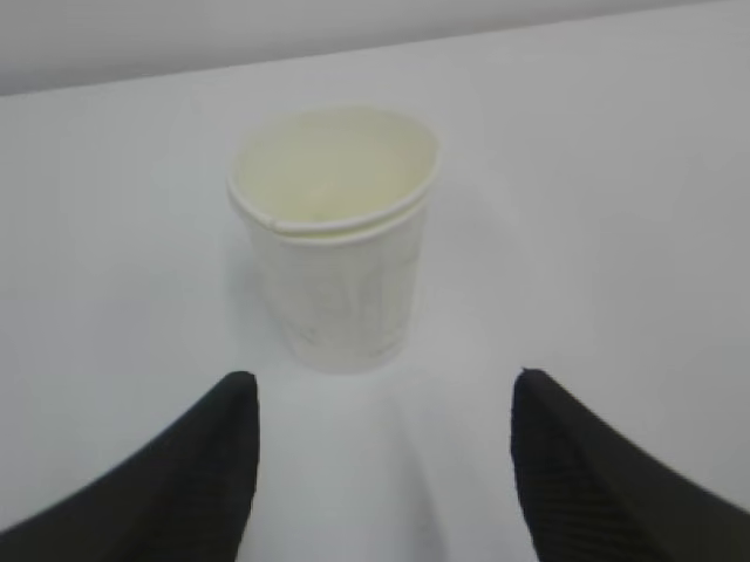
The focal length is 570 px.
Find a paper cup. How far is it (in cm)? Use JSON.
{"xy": [340, 275], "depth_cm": 18.9}
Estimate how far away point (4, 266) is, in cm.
28.7
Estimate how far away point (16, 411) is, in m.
0.224
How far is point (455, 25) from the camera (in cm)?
49.4
